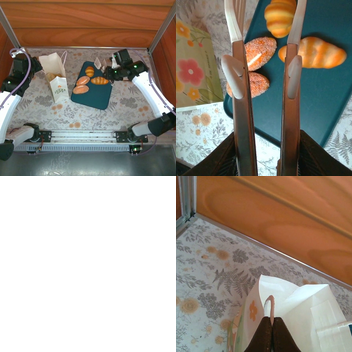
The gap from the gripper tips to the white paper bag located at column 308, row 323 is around sixteen centimetres.
